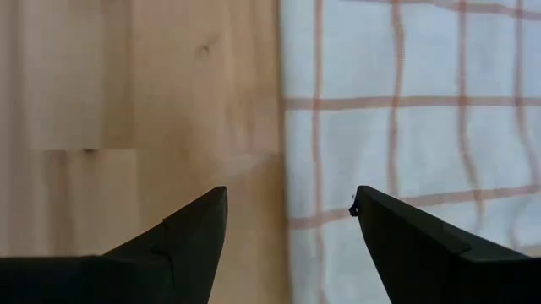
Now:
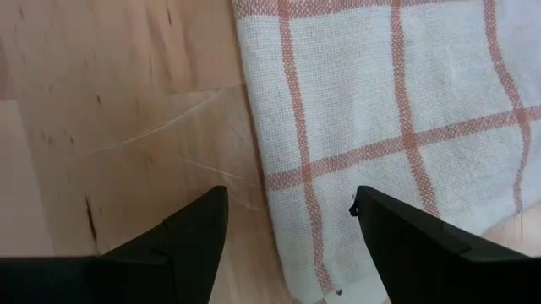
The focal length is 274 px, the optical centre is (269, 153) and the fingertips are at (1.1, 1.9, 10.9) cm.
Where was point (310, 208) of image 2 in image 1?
[318, 244]
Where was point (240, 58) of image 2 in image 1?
[282, 137]
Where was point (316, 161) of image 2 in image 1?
[326, 212]
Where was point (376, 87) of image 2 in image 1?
[372, 163]
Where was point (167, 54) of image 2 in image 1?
[235, 128]
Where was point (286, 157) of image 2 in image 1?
[305, 207]
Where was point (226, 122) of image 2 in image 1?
[267, 178]
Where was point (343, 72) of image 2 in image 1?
[351, 151]
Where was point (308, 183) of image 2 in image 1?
[319, 226]
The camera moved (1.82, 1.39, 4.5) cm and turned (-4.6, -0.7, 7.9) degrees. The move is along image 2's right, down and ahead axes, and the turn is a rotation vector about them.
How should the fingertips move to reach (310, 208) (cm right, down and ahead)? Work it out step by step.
In image 1: (318, 244)
Lens distortion: small
Corrected for the turn = (318, 244) rotated by (4.6, 0.7, -7.9) degrees = (331, 213)
Disparity in x = 331 - 310 = 21 px
Pixels from centre = 331 - 269 = 62 px
Depth = (focal length × move right - pixels from centre × move ahead) / disparity = (274 × 1.82 - 62 × 4.5) / 21 = (498.68 - 279) / 21 = 219.68 / 21 = 10.5 cm
Right of the camera = (x - centre x) × depth / focal length = (310 - 269) × 10.5 / 274 = 1.6 cm
Down from the camera = (y - centre y) × depth / focal length = (208 - 153) × 10.5 / 274 = 2.1 cm
From the fingertips = (right, down, depth) - fingertips = (1.6, 2.1, 10.5) - (1.1, 1.9, 10.9) = (0.5, 0.2, -0.4) cm
Is that point where the fingertips would close? yes
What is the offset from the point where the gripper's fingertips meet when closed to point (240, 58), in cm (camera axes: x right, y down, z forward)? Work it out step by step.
In image 1: (282, 137)
Lens distortion: small
Corrected for the turn = (282, 137) rotated by (4.6, 0.7, -7.9) degrees = (282, 113)
Disparity in y = 113 - 58 = 55 px
Pixels from centre = 113 - 153 = -40 px
Depth = (focal length × move down - pixels from centre × move ahead) / disparity = (274 × 1.39 - (-40) × 4.5) / 55 = (380.86 - (-180)) / 55 = 560.86 / 55 = 10.2 cm
Right of the camera = (x - centre x) × depth / focal length = (240 - 269) × 10.2 / 274 = -1.1 cm
Down from the camera = (y - centre y) × depth / focal length = (58 - 153) × 10.2 / 274 = -3.5 cm
From the fingertips = (right, down, depth) - fingertips = (-1.1, -3.5, 10.2) - (1.1, 1.9, 10.9) = (-2.2, -5.4, -0.7) cm
Is that point where the fingertips would close? no
